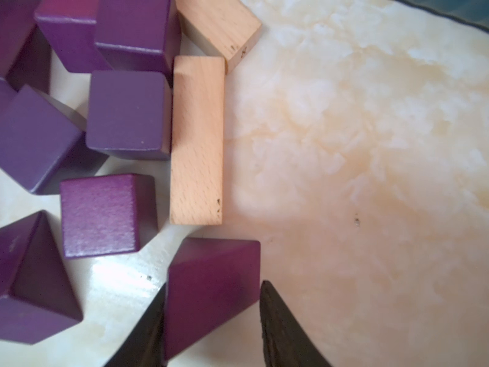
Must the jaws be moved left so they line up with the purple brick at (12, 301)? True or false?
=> True
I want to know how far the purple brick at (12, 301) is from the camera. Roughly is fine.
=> 80 mm
